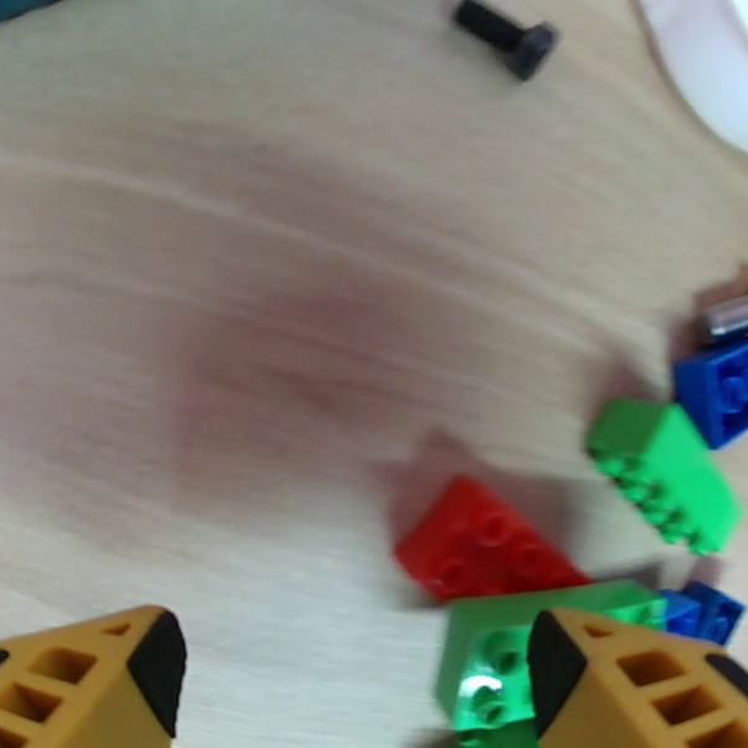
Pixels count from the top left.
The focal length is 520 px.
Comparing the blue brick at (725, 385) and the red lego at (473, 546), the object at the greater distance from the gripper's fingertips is the blue brick.
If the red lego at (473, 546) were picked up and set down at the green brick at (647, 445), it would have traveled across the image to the right.
